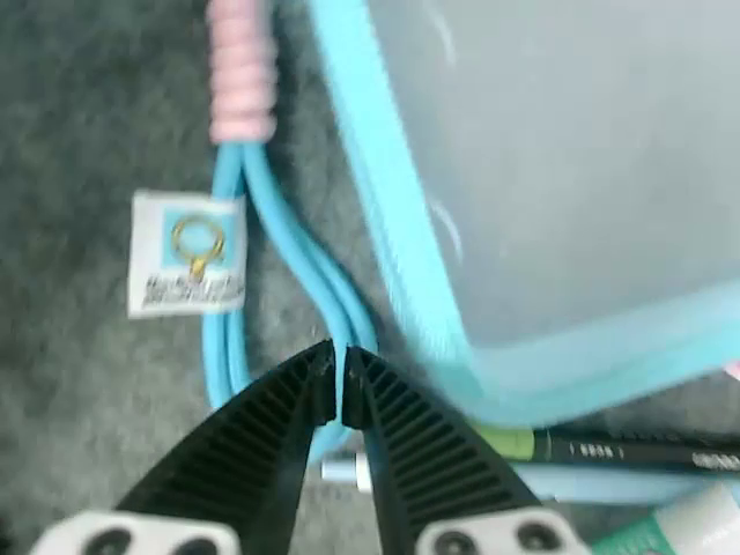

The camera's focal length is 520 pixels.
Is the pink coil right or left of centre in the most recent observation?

left

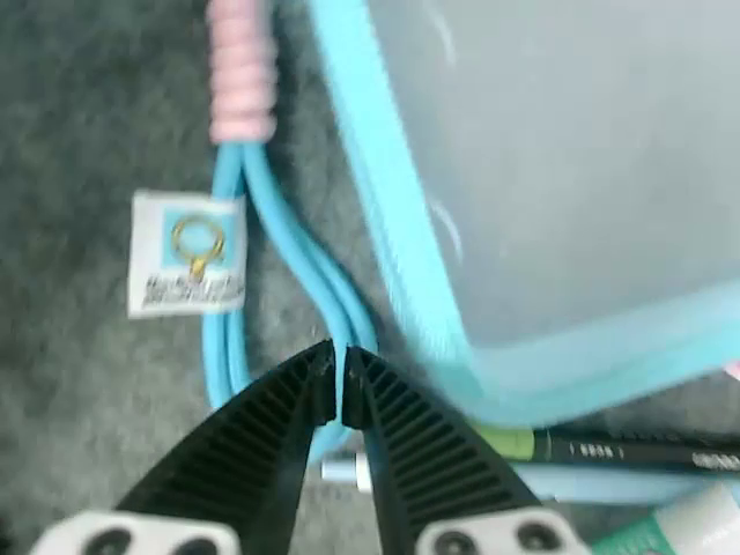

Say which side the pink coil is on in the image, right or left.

left

